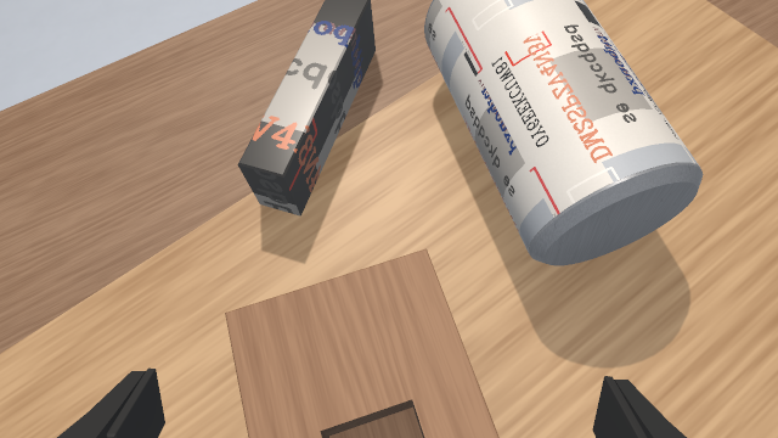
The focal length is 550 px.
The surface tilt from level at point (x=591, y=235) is 90 deg.
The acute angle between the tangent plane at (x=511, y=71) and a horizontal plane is 36 deg.
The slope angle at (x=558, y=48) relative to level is 4 deg.
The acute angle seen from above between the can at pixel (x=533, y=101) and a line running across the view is 72 deg.
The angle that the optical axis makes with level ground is 64 deg.
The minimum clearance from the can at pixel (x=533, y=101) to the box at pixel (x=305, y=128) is 3 cm.
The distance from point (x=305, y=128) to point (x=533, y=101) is 9 cm.
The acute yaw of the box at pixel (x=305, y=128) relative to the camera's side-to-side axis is 71 deg.
